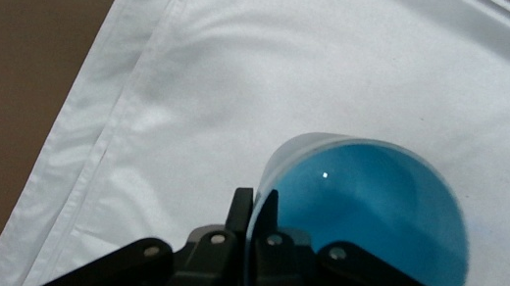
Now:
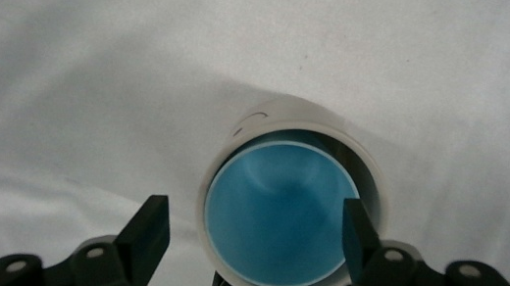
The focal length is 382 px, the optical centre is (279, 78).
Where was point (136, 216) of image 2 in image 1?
on the gripper
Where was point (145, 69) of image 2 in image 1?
hidden
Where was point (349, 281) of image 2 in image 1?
on the gripper
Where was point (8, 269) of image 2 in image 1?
on the gripper
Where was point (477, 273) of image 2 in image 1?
on the gripper
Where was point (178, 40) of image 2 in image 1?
hidden
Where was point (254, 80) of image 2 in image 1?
hidden
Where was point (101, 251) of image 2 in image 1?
on the gripper
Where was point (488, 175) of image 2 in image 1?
out of view
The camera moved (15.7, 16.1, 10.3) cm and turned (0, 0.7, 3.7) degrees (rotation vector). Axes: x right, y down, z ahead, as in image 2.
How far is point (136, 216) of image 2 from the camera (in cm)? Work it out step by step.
In image 1: it moves with the camera, so can't triangulate
Depth by eye ≈ 13.4 cm
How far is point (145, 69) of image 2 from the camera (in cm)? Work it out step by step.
In image 1: hidden, so can't triangulate
Depth by eye ≈ 25.4 cm
